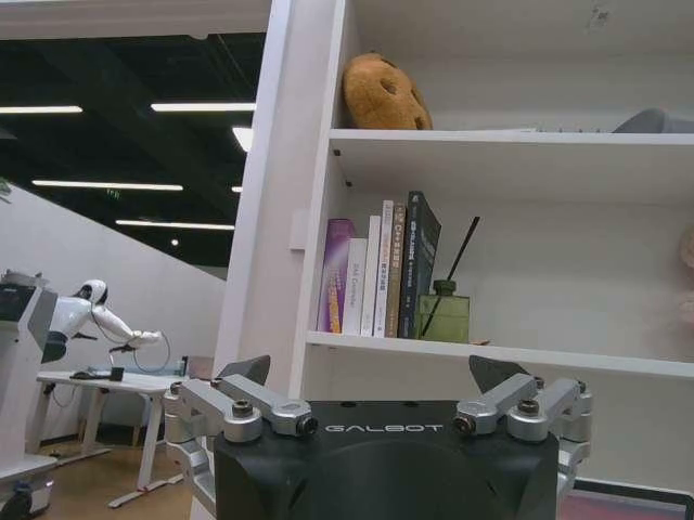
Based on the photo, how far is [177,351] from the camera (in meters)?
5.30

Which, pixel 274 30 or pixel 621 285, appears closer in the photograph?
pixel 621 285

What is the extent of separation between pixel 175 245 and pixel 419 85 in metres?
6.20

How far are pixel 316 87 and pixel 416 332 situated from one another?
660 millimetres

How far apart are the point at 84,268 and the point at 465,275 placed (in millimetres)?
4281

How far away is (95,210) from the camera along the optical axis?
5.98 m

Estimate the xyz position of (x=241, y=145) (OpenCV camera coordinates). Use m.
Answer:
(-1.353, -1.559, 5.486)

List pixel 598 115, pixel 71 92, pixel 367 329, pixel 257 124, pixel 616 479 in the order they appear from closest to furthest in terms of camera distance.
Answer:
pixel 367 329
pixel 616 479
pixel 598 115
pixel 257 124
pixel 71 92

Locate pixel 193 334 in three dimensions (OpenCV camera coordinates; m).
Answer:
(-2.026, 0.894, 5.656)

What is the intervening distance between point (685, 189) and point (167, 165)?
5998 mm

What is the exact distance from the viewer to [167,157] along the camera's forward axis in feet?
18.38

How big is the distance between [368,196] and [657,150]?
0.52m

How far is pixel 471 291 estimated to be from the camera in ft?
2.86

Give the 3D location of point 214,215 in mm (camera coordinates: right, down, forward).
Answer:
(-2069, -810, 6678)

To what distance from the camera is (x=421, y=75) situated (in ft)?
3.26

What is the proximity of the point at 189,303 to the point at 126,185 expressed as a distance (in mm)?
2076

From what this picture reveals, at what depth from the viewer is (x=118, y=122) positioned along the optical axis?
16.125ft

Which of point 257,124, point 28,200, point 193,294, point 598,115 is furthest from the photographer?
point 193,294

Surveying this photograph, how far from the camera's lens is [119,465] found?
3.49 metres

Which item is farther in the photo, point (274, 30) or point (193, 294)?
point (193, 294)

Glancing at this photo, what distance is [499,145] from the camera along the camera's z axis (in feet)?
2.27

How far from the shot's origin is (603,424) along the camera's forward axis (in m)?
0.78

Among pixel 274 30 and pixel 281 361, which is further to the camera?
pixel 274 30
